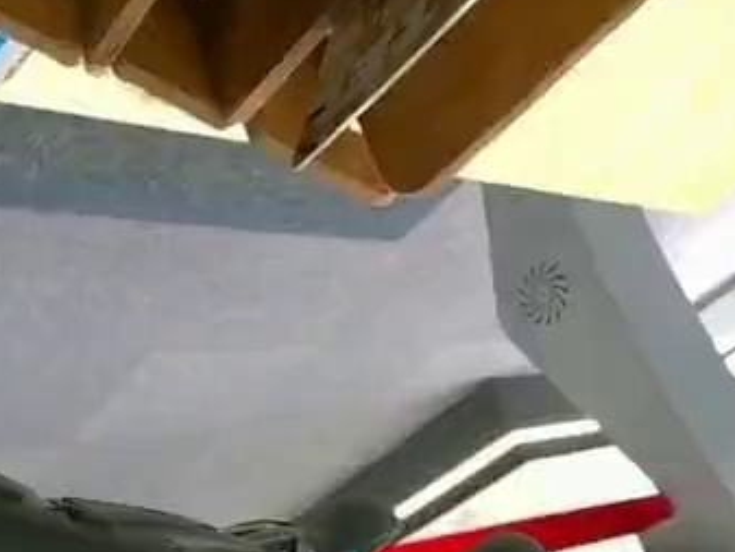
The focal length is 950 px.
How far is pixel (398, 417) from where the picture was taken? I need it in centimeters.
322.9 centimeters
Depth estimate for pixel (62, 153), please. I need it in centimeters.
152.1 centimeters
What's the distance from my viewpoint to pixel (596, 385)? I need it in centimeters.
122.7 centimeters
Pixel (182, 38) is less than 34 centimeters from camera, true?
yes
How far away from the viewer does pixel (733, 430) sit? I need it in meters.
1.168 meters
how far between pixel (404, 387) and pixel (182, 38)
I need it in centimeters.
284.6 centimeters
